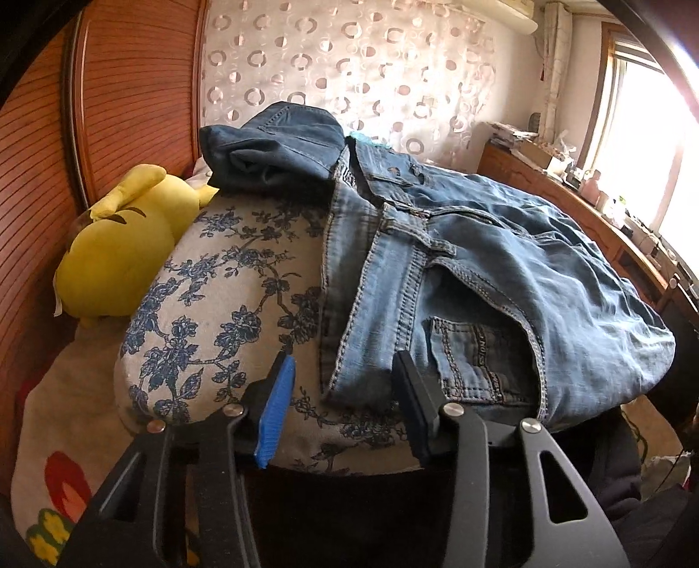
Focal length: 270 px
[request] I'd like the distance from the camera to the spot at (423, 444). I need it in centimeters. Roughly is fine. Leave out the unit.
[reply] 6
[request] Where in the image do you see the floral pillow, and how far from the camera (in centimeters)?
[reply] (219, 315), 14 cm
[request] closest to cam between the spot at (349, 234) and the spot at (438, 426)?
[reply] spot at (438, 426)
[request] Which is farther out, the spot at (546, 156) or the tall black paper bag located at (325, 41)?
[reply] Not in view.
